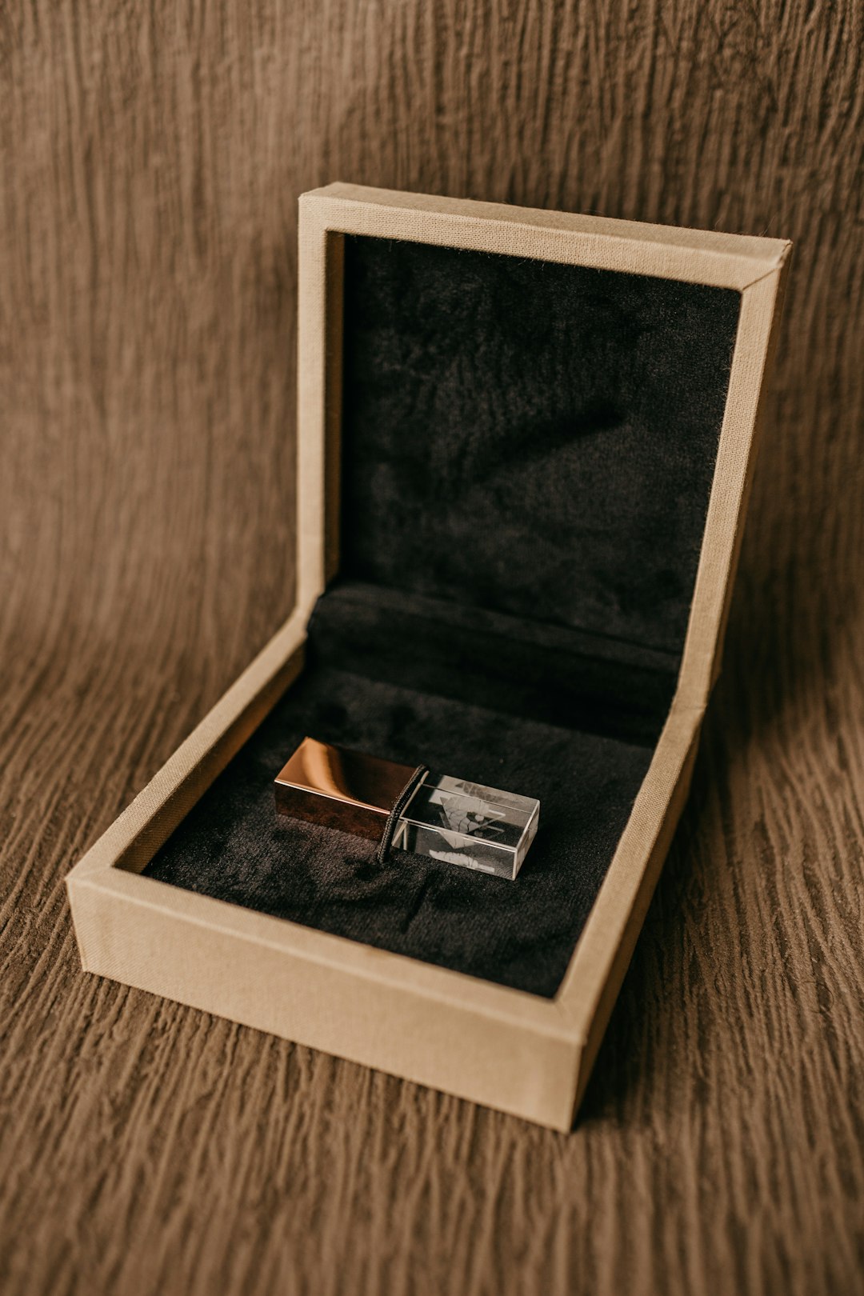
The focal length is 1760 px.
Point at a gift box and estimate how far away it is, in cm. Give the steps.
Pixel: (469, 638)
Opposite edges: (333, 1053), (598, 223)
Size in the image = √((598 − 333)² + (1053 − 223)²) = 871 px
Real size ≈ 19.1 cm
Distance from the camera = focal length × real size / size in the image = 1760 × 19.1 / 871 = 38.6 cm
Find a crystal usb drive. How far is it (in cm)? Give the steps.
Pixel: (408, 808)
Opposite edges: (282, 774), (533, 838)
Size in the image = √((533 − 282)² + (838 − 774)²) = 259 px
Real size ≈ 5.5 cm
Distance from the camera = focal length × real size / size in the image = 1760 × 5.5 / 259 = 37.4 cm
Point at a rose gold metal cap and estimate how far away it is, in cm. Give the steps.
Pixel: (340, 788)
Opposite edges: (276, 779), (398, 794)
Size in the image = √((398 − 276)² + (794 − 779)²) = 123 px
Real size ≈ 2.6 cm
Distance from the camera = focal length × real size / size in the image = 1760 × 2.6 / 123 = 37.2 cm
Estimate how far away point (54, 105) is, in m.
0.416
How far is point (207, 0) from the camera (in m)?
0.401
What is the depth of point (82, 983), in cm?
36.2
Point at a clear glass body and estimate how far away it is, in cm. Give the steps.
Pixel: (468, 826)
Opposite edges: (402, 814), (534, 835)
Size in the image = √((534 − 402)² + (835 − 814)²) = 134 px
Real size ≈ 2.8 cm
Distance from the camera = focal length × real size / size in the image = 1760 × 2.8 / 134 = 36.8 cm
